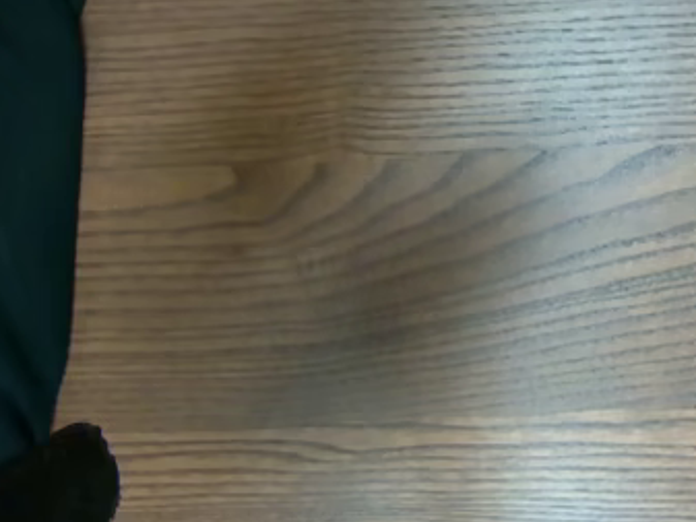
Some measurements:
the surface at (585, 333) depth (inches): 11.4
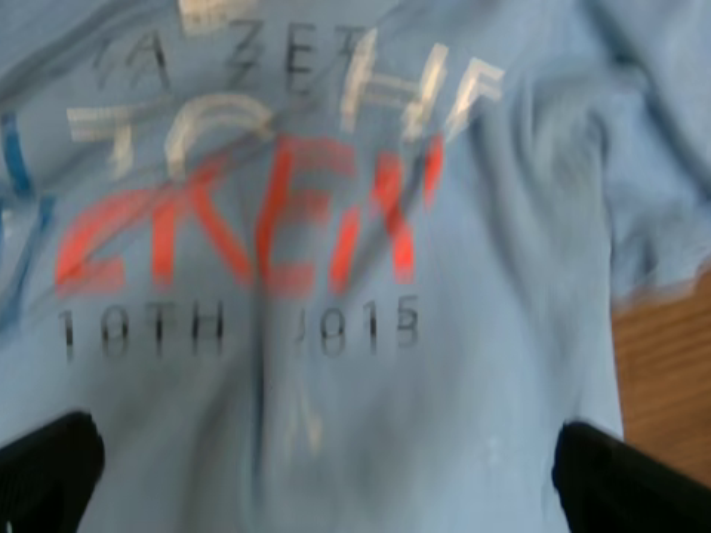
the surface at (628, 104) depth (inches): 8.1
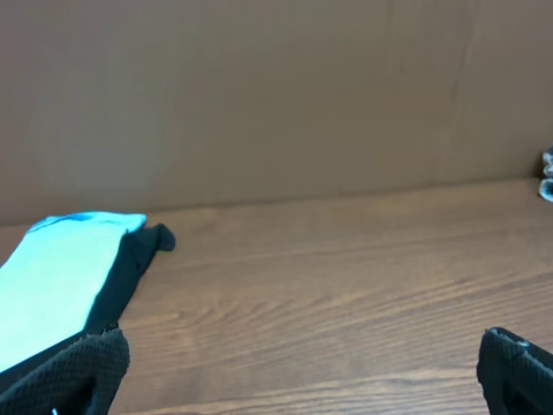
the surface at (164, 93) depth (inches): 21.9
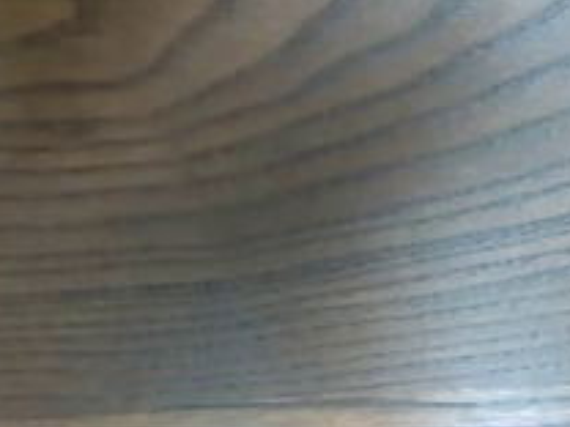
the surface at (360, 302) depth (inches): 9.9
